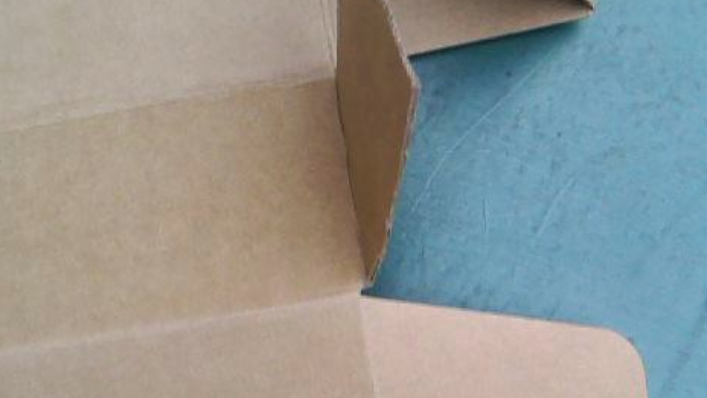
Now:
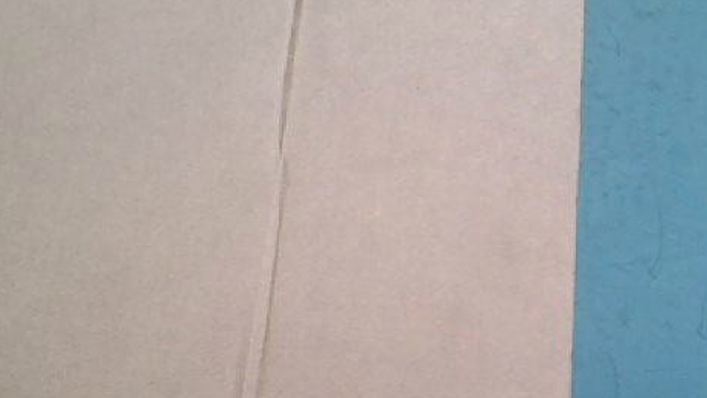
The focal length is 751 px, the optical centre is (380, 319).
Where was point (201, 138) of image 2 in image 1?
out of view
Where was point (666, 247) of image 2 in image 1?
out of view
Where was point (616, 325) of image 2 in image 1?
out of view
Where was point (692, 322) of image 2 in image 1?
out of view
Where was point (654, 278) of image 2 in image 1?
out of view
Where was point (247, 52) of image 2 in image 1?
out of view
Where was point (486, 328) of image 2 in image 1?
out of view
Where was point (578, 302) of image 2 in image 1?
out of view
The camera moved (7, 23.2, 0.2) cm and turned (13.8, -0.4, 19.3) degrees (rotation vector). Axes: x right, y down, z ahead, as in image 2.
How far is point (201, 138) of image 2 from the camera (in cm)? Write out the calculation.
In image 1: out of view, so can't triangulate
Depth ≈ 25.8 cm
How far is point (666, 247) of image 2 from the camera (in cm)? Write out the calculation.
In image 1: out of view, so can't triangulate
Depth ≈ 23.9 cm
